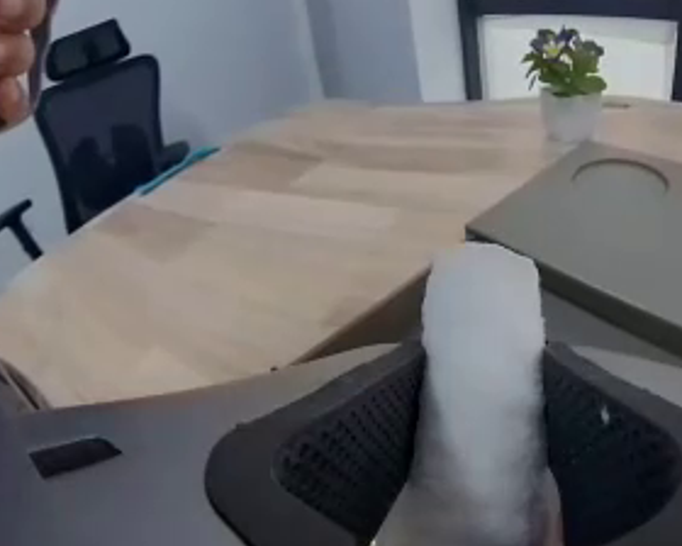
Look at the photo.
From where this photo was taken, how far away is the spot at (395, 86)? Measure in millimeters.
1437mm from the camera.
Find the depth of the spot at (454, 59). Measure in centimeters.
I'd say 128.5cm.
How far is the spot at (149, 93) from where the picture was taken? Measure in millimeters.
Its depth is about 1265mm.
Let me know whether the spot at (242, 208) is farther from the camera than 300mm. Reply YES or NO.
YES.
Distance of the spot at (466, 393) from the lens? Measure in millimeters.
Maybe 100mm.
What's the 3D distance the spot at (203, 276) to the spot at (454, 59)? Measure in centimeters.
roughly 137.2cm
